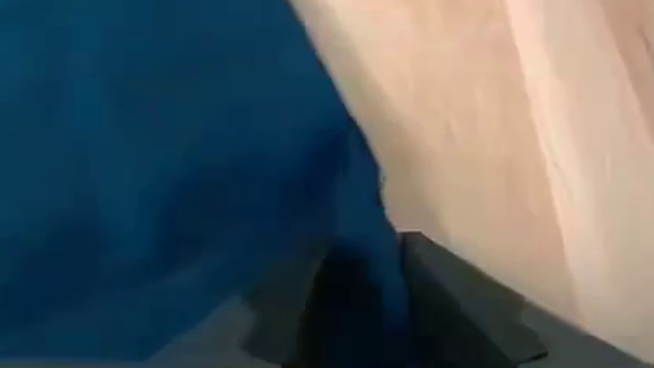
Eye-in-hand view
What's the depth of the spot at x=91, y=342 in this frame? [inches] 4.1 in
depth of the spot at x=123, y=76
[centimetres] 12.1 cm
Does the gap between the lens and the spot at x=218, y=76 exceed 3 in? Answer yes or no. Yes
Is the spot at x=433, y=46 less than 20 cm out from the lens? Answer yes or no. Yes
